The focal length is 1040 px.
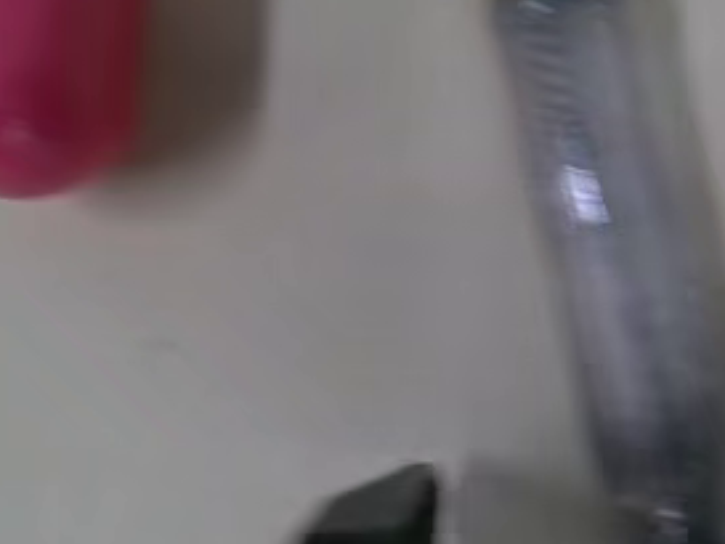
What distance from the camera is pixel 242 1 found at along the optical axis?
119mm

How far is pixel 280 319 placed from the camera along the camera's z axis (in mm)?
113

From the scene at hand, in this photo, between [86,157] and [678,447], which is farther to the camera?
[86,157]

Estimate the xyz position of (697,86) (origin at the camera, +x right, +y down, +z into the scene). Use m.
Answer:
(0.034, -0.019, 0.104)

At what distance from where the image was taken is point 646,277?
9.8cm

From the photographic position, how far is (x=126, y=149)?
11.8cm

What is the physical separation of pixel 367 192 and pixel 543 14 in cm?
2.5

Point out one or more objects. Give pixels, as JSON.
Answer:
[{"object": "clear-handled screwdriver", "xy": [630, 277]}]

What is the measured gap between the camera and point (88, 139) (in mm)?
112

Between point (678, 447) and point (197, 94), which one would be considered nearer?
point (678, 447)

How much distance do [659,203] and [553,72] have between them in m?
0.017

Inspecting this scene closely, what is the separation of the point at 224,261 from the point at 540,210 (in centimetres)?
3.4

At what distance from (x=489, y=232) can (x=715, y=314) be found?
2.4cm

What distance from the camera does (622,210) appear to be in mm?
100

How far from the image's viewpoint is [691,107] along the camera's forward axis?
104 mm

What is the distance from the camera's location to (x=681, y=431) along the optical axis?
9.1 cm

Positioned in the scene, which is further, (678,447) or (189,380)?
(189,380)

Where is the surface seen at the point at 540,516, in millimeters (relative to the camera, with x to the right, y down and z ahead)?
(18, 25, 102)
